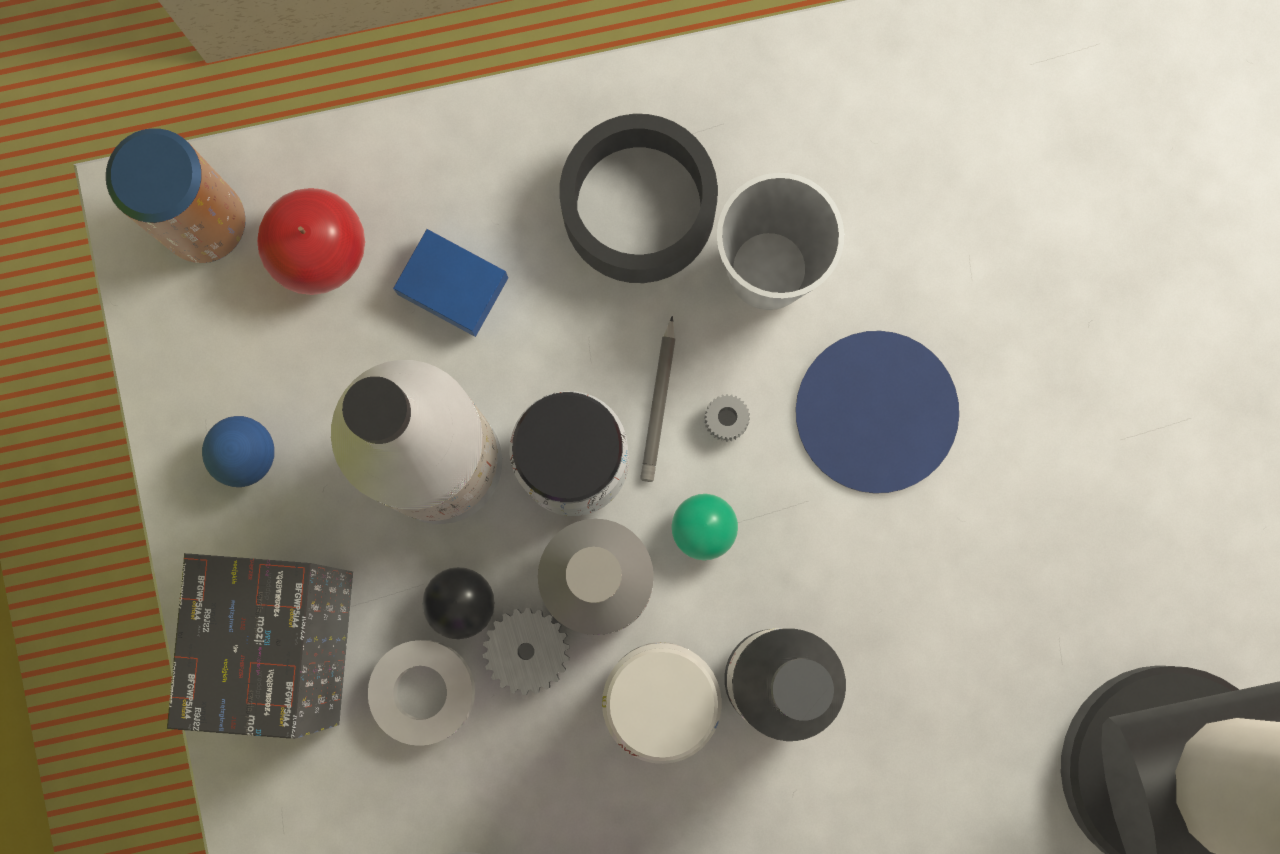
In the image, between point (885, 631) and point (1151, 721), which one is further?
point (885, 631)

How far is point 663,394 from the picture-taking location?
4.075ft

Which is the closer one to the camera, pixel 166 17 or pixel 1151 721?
pixel 1151 721

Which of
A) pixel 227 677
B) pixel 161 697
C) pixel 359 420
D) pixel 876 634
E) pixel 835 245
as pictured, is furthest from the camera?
pixel 161 697

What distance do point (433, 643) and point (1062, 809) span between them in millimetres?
388

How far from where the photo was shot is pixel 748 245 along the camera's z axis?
1.255 metres

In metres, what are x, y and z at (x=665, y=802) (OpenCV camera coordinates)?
(0.015, 0.225, 1.226)

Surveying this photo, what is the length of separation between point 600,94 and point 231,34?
72.7cm

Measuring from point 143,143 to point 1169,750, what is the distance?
64.1 centimetres

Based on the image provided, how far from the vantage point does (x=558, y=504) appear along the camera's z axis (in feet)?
3.810

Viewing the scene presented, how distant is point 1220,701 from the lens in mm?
1093

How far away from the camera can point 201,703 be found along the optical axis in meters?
1.074

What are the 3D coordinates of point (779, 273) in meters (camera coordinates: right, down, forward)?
(0.085, -0.094, 1.253)

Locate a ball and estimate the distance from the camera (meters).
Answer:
(458,603), 1.195 meters

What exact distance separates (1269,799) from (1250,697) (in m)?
0.199

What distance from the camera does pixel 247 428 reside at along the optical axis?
1211 millimetres

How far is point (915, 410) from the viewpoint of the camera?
1244 millimetres

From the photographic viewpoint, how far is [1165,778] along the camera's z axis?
1.058 meters

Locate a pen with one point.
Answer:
[658, 404]
